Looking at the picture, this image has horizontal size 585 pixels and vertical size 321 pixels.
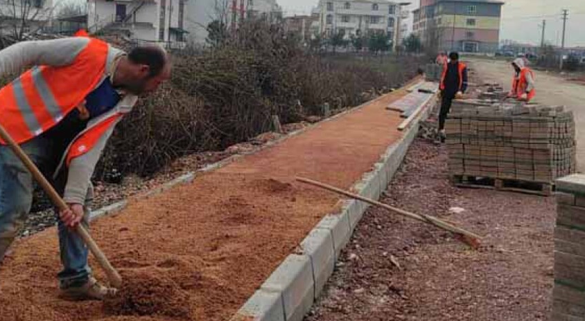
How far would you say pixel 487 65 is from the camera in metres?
72.9

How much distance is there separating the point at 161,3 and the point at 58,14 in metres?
34.1

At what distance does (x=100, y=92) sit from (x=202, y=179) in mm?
3997

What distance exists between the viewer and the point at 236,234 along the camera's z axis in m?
5.51

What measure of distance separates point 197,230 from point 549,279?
2700mm

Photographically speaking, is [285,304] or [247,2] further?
[247,2]

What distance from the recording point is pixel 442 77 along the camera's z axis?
49.1ft

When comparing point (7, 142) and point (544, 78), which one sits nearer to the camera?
point (7, 142)

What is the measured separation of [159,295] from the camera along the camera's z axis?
3.90m

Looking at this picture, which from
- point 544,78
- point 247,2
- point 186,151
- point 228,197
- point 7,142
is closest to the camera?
point 7,142

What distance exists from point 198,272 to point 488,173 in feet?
20.2

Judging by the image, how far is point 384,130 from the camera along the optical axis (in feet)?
45.1

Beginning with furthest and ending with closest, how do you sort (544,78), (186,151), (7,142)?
1. (544,78)
2. (186,151)
3. (7,142)

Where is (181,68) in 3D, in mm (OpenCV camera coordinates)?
(-1799, -1486, 11931)

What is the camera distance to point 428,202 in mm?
8894

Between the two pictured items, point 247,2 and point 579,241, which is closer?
point 579,241

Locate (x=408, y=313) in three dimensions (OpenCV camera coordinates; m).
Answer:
(0.78, 1.04, 5.10)

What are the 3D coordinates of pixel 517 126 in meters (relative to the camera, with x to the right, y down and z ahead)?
(2.83, -0.43, 9.56)

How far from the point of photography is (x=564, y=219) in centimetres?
425

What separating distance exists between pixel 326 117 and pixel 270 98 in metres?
2.46

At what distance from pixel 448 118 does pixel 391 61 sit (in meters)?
38.9

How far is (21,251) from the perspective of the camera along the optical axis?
4733mm

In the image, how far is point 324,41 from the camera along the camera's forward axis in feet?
72.1
